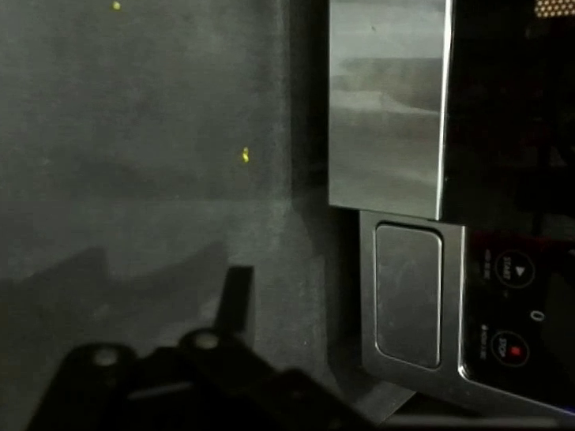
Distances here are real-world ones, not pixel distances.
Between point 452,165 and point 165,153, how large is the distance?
109 millimetres

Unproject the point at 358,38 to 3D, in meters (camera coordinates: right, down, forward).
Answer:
(0.028, -0.070, 0.230)

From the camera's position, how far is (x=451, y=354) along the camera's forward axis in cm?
25.7

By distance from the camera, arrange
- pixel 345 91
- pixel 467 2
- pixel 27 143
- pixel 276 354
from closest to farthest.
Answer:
pixel 27 143, pixel 467 2, pixel 345 91, pixel 276 354

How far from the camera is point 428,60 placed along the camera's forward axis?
0.707 ft

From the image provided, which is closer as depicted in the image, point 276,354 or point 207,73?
point 207,73

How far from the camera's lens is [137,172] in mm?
209

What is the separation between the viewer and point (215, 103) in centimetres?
23.1

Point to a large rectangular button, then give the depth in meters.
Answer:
(409, 297), 0.265 meters

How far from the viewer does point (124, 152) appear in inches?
8.06

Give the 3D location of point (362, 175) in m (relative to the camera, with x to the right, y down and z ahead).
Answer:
(0.032, -0.017, 0.244)

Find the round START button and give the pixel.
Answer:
[515,271]

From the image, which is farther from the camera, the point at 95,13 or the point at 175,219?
the point at 175,219

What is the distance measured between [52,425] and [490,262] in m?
0.19

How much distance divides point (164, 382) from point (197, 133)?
13.5cm

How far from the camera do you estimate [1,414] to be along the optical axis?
18.5 centimetres

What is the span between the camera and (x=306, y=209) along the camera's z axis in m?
0.27

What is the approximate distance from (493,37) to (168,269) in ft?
0.48

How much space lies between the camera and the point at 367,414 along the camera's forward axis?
0.35 metres
